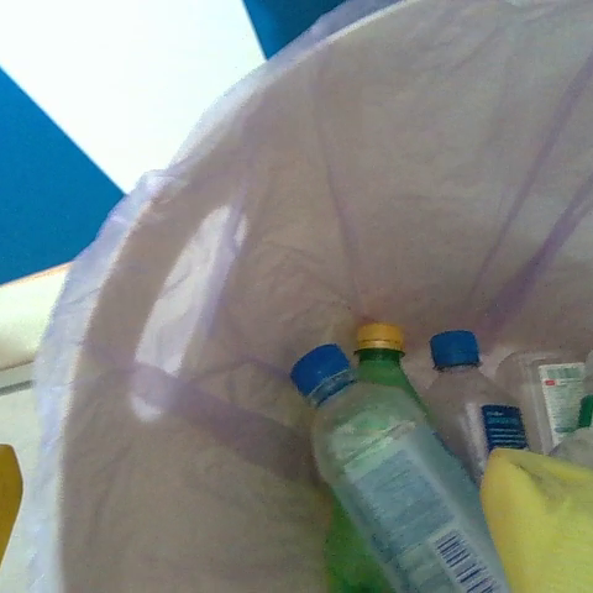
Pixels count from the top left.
How far ahead, along the approach direction, is the ribbed blue cap at (x=454, y=349) from the gripper fingers, in inches? Tell me briefly.
8.3 inches or so.

Where does the ribbed blue cap at (x=454, y=349) sit laterally compared with the fingertips, in inches? Tell me briefly.
Around 5.5 inches to the right.

